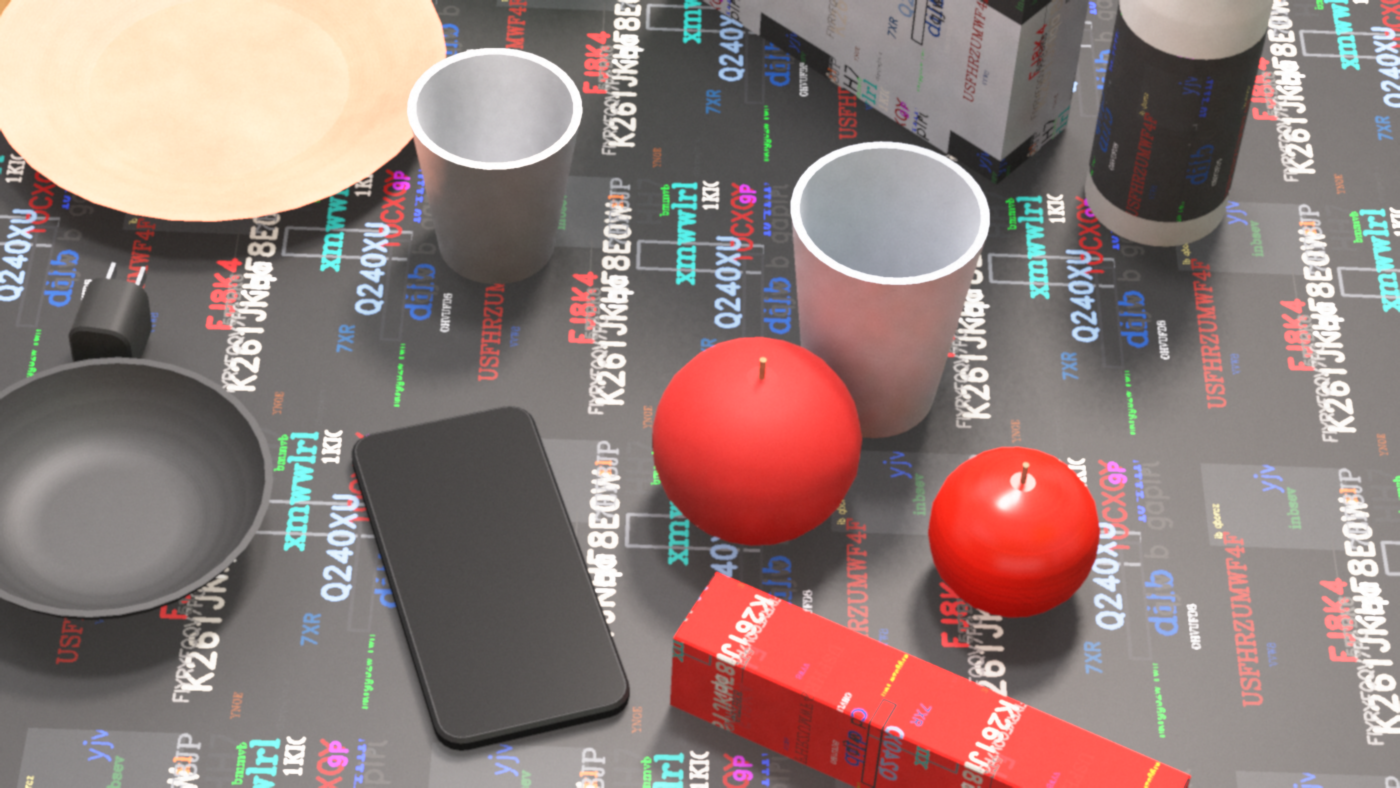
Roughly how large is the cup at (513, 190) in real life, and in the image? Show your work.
True size ≈ 9.7 cm
Edges: (481, 50), (532, 273)
Size in the image = √((532 - 481)² + (273 - 50)²) = 229 px
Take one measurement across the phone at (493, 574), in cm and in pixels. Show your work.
True size ≈ 7.7 cm
Edges: (395, 605), (580, 548)
Size in the image = √((580 - 395)² + (605 - 548)²) = 194 px
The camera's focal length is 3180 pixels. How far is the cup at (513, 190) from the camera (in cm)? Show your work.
Distance = focal length · true size / size in the image = 3180 · 9.7 / 229 = 134.7 cm
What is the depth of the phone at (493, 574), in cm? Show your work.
Distance = focal length · true size / size in the image = 3180 · 7.7 / 194 = 126.2 cm
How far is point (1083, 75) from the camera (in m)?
1.461
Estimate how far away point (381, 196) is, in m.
1.392
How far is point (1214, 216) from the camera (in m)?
1.390
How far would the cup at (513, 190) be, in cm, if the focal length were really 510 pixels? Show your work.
Distance = focal length · true size / size in the image = 510 · 9.7 / 229 = 21.6 cm
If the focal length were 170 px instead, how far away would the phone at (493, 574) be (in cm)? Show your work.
Distance = focal length · true size / size in the image = 170 · 7.7 / 194 = 6.7 cm
